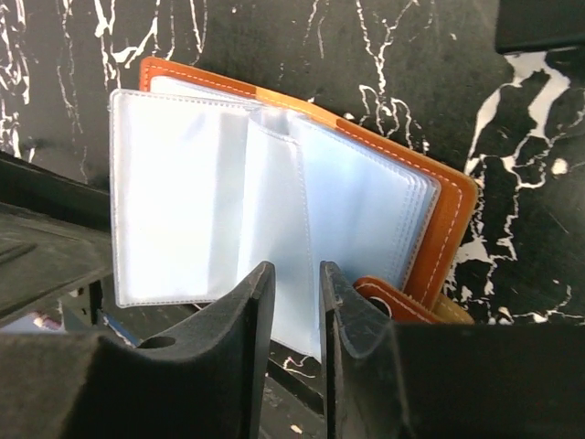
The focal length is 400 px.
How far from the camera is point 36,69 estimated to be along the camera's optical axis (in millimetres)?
271

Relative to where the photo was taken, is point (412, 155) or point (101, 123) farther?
point (101, 123)

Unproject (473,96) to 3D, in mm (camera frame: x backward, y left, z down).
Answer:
(-122, -57, -39)

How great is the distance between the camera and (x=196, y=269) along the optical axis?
170mm

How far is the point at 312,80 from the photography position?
154 mm

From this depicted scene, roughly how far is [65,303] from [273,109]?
30.0 cm

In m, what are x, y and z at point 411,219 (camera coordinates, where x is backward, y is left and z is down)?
(-0.122, -0.038, 0.000)

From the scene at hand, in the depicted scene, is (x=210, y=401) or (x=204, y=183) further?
(x=204, y=183)

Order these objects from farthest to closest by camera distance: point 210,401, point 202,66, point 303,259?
point 202,66, point 303,259, point 210,401

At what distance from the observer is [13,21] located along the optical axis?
0.888 feet

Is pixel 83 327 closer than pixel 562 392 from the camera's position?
No

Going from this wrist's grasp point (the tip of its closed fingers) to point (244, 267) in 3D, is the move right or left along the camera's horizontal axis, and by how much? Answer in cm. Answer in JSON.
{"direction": "left", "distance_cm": 2.1}

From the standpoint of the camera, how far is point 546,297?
125 mm

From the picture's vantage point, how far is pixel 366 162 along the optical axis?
0.420ft

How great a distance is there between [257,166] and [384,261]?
0.060m

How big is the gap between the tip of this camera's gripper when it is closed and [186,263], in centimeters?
4.9

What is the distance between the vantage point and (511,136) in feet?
0.389

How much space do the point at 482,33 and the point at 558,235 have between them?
0.066m

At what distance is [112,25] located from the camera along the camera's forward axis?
0.213 metres

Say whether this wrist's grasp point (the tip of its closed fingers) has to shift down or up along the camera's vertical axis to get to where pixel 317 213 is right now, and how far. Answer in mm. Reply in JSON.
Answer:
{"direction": "up", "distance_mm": 21}

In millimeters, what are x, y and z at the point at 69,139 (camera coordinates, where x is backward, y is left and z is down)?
(-273, 149, -54)

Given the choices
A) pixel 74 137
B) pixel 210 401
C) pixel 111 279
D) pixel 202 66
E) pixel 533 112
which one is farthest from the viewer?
pixel 111 279

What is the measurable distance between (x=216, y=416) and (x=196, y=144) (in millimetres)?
109

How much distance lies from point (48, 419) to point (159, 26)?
0.200 metres

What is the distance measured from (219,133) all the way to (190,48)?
0.201 ft

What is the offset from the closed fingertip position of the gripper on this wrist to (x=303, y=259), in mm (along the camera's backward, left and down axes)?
(-4, -4, -4)

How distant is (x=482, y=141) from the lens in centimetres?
12.4
